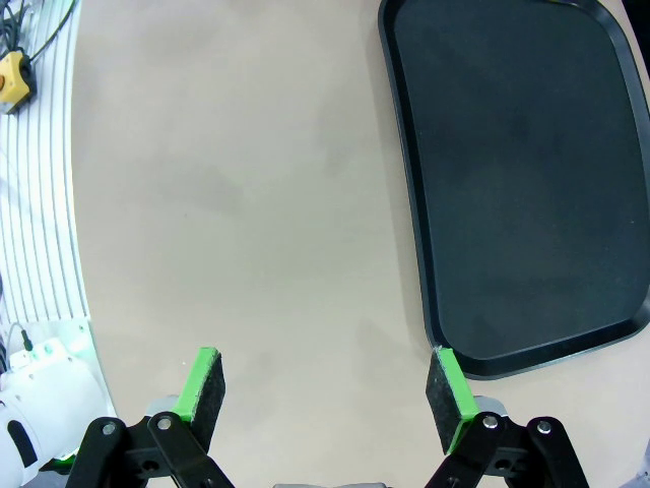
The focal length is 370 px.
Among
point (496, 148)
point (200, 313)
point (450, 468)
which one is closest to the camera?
point (450, 468)

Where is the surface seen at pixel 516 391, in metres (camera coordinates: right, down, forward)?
(0.172, 0.126, 0.286)

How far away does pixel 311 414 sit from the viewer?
0.296 m

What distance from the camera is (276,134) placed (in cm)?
27.6

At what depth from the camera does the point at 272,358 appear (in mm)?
293

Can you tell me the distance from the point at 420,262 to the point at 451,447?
0.182 metres

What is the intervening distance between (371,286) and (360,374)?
0.246ft

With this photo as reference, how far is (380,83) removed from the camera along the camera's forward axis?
0.268m

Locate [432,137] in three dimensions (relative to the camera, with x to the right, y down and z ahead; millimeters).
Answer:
(82, -89, 267)

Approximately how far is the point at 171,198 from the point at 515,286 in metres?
0.294

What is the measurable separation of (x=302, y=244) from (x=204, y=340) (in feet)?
0.385

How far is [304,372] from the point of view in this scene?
0.960ft

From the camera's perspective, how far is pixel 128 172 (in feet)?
0.933

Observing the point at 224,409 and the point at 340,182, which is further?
the point at 224,409

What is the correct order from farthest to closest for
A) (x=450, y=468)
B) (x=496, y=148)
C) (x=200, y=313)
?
(x=200, y=313) → (x=496, y=148) → (x=450, y=468)

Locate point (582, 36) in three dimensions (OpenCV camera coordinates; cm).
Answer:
(24.8, -21.0, 24.7)

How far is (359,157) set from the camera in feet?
0.900

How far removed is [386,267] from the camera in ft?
0.922

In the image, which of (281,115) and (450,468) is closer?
(450,468)

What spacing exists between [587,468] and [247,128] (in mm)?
502

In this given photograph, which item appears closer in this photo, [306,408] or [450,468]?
[450,468]

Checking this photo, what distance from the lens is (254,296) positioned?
11.36 inches

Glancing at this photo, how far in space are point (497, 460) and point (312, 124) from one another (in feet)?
0.833
